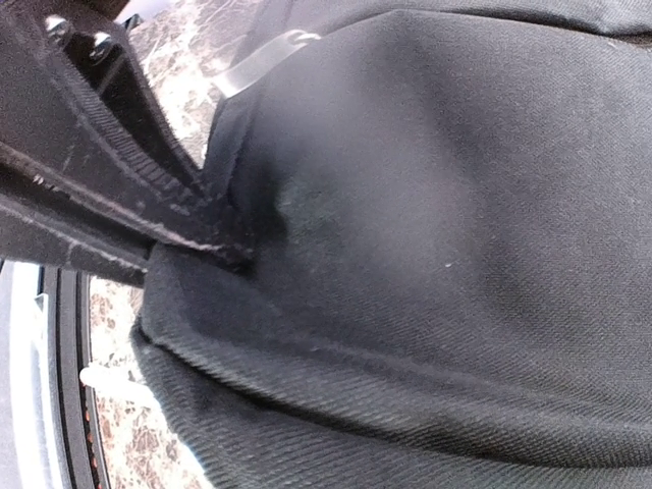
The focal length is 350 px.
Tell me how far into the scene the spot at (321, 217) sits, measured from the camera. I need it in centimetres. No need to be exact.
It's 8 centimetres away.
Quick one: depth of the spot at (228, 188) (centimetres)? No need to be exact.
9 centimetres.
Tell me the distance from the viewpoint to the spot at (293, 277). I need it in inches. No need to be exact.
I'd say 3 inches.
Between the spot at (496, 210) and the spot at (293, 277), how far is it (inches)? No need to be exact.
About 2 inches apart.
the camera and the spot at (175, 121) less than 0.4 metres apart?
Yes
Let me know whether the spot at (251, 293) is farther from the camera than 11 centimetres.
No
